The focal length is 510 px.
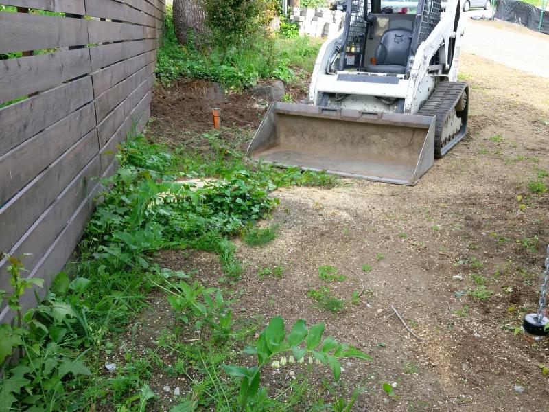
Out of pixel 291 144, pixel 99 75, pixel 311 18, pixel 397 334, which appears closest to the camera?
pixel 397 334

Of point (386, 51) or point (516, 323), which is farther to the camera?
point (386, 51)

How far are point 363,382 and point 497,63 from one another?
14.8 m

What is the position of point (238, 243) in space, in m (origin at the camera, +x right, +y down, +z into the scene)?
(-0.30, 0.31, 4.14)

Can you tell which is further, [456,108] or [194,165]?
[456,108]

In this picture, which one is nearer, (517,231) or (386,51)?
(517,231)

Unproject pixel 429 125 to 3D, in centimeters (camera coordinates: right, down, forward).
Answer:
(182, -95, 593)

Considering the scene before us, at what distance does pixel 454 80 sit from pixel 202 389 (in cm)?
745

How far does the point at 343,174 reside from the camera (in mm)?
5973

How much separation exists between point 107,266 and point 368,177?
11.4 ft

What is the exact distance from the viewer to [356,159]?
20.9 feet

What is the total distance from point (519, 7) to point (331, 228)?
27395 millimetres

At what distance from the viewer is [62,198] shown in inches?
120

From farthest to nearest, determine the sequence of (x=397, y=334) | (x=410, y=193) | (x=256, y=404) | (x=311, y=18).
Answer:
(x=311, y=18)
(x=410, y=193)
(x=397, y=334)
(x=256, y=404)

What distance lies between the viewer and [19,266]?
215 centimetres

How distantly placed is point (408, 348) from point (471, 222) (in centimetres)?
219

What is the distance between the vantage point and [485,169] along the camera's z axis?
639 cm

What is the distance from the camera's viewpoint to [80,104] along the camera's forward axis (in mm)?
3572

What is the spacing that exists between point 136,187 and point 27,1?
1.91 meters

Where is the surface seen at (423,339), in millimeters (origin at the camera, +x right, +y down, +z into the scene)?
(910, 814, 3084)

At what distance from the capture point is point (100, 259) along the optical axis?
3314 millimetres

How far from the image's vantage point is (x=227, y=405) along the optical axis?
93.4 inches

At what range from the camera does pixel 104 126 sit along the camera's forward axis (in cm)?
436
